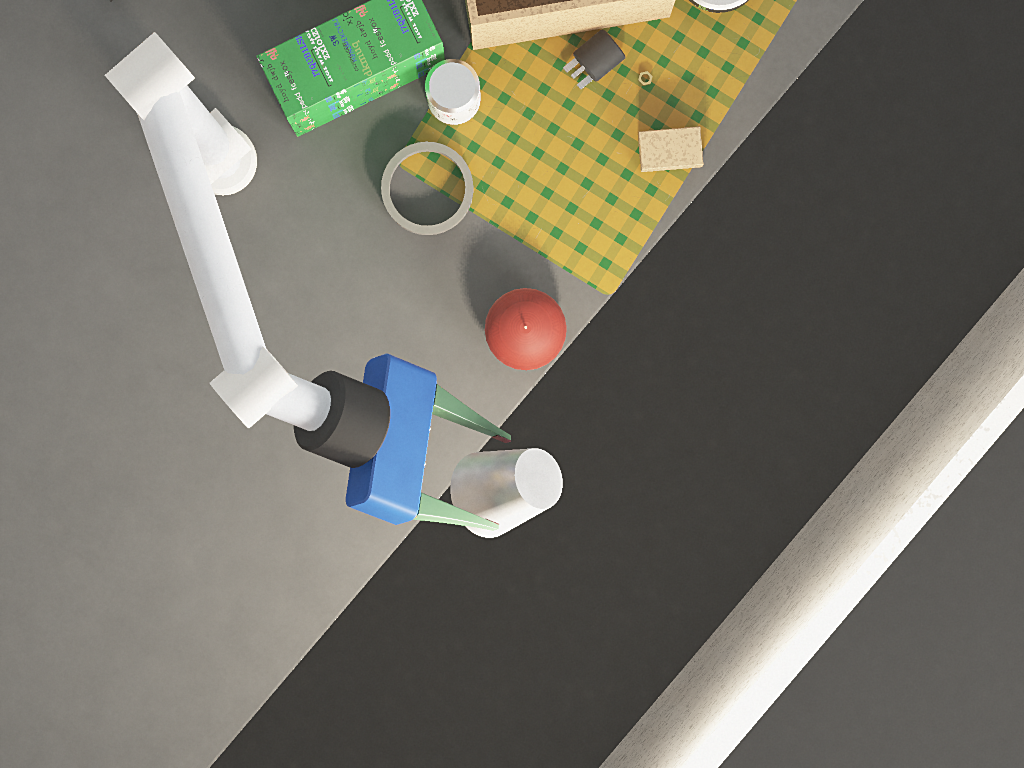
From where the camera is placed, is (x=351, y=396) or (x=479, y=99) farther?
(x=479, y=99)

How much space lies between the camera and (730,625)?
4915mm

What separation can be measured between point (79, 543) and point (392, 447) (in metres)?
0.57

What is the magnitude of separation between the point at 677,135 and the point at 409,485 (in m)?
0.60

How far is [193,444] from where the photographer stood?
420.5 cm

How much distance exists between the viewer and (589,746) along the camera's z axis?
199.76 inches

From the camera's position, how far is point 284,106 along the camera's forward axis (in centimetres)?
400.4

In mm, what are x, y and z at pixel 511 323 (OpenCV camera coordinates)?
(0, -60, 4135)

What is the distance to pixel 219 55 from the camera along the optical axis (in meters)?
4.21

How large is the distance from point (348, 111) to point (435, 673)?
3.517 feet

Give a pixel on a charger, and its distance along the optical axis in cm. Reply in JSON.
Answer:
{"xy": [596, 58], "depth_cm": 418.0}

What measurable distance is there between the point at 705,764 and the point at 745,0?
0.78 metres

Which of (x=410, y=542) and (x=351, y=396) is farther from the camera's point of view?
(x=410, y=542)

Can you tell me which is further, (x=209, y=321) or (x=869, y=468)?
(x=869, y=468)

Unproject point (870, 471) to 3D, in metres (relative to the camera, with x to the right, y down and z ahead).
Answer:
(0.409, 0.100, 4.790)

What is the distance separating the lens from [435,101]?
4079mm

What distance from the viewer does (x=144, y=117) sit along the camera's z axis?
3608 mm

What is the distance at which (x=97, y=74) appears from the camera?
13.827 ft
